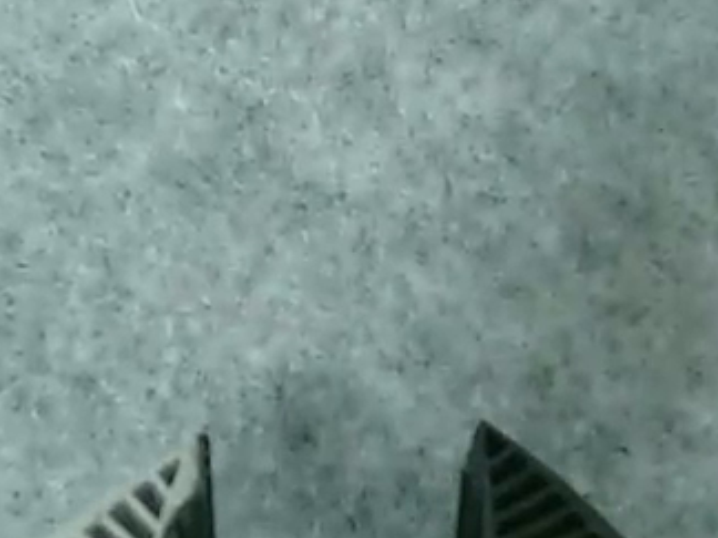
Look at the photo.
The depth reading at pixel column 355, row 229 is 15.7 cm.
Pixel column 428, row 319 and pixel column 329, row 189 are 2.6 cm apart.
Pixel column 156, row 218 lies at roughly 15.2 cm from the camera.
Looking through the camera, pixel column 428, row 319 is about 15.8 cm away.
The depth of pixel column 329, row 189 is 15.8 cm.
